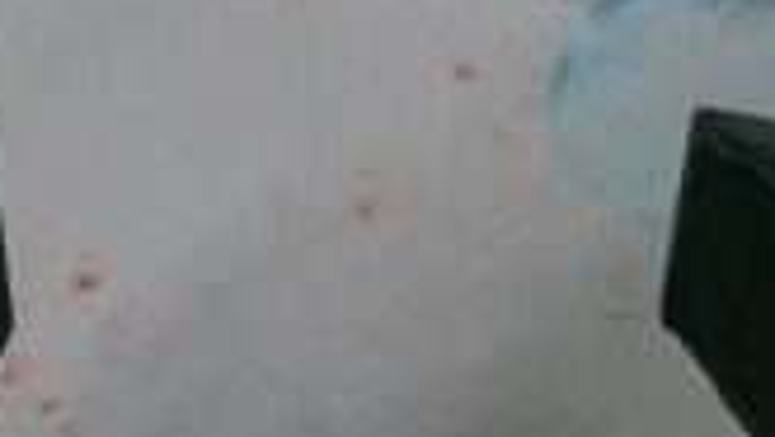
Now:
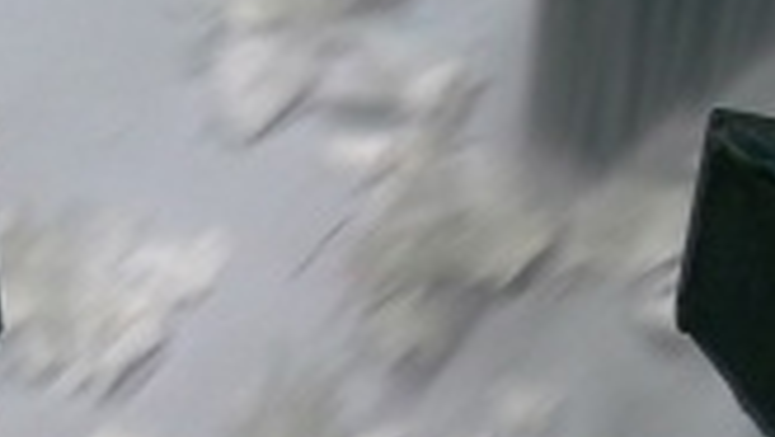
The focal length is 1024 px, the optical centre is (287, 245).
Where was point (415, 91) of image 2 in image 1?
out of view
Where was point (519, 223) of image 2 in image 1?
out of view
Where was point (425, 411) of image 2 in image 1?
out of view
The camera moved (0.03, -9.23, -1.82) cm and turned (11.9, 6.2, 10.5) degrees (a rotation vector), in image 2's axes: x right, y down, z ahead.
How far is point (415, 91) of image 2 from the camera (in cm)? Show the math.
In image 1: out of view, so can't triangulate
Depth by eye ~ 29.9 cm
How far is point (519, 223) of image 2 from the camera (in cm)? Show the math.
In image 1: out of view, so can't triangulate
Depth by eye ~ 25.5 cm
